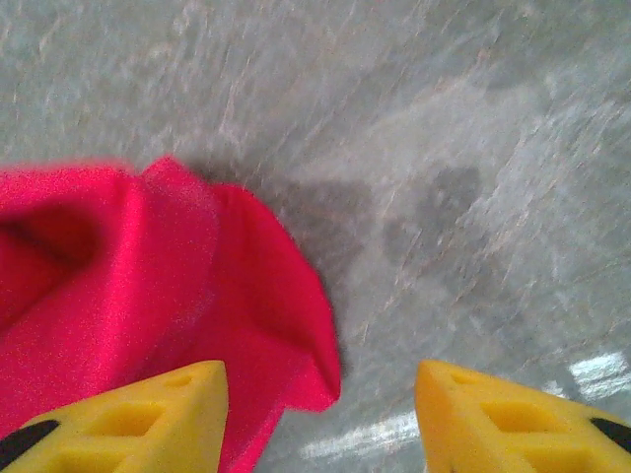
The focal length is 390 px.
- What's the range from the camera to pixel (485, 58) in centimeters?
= 20.8
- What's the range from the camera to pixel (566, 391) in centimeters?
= 21.3
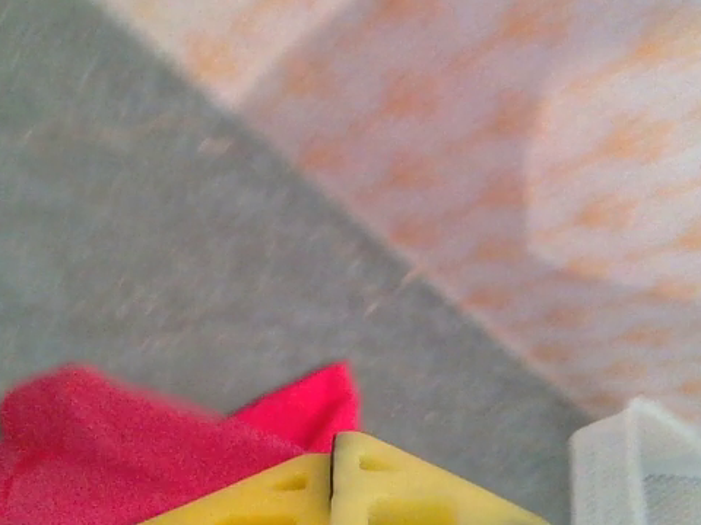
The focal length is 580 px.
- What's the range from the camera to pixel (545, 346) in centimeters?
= 77.5
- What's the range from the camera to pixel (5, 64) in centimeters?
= 43.2
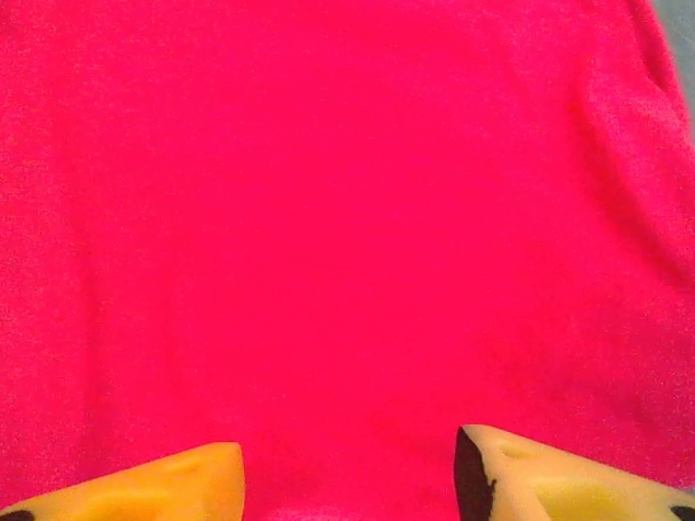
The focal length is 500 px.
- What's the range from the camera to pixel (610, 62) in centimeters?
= 29.5
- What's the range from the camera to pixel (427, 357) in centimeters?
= 22.7
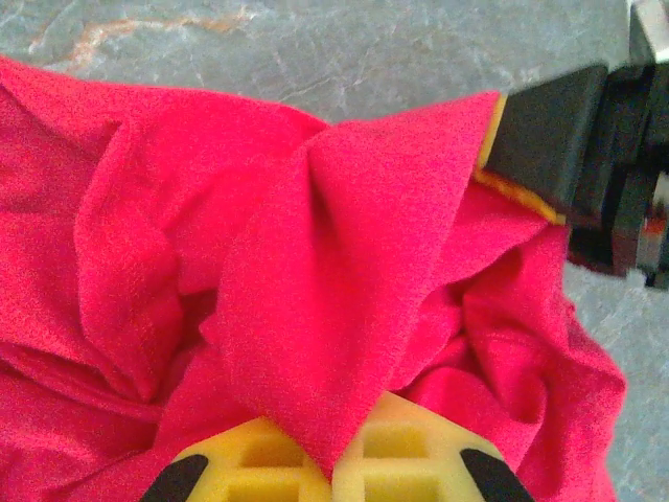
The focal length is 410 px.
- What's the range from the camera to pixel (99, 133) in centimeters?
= 15.8
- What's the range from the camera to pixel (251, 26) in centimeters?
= 20.9
